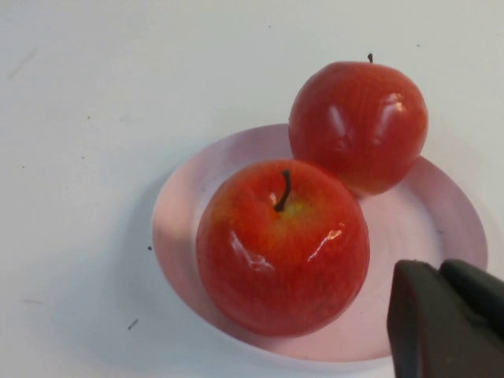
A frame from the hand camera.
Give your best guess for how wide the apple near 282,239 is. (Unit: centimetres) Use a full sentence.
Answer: To grasp the apple near 282,239, the gripper must open about 8 cm.
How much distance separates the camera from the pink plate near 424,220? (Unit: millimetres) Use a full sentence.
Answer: Measured from the camera, the pink plate near 424,220 is 290 mm away.
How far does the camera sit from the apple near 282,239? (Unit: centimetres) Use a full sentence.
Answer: The distance from the camera to the apple near 282,239 is 19 cm.
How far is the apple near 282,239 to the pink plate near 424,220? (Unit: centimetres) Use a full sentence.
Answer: A string stretched from the apple near 282,239 to the pink plate near 424,220 would measure 14 cm.
